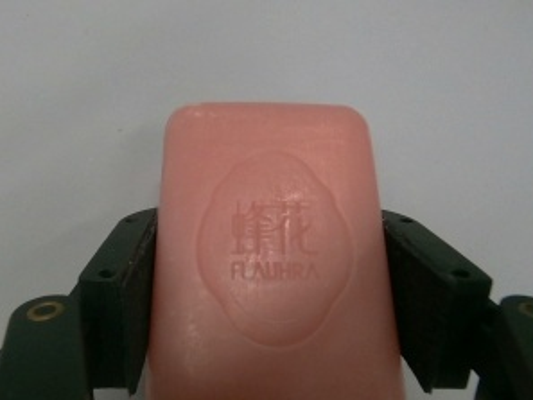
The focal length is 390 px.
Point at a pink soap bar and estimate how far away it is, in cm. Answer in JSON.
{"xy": [273, 350], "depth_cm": 7.1}
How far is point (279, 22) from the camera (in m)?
0.144
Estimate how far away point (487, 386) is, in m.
0.065
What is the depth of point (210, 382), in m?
0.070
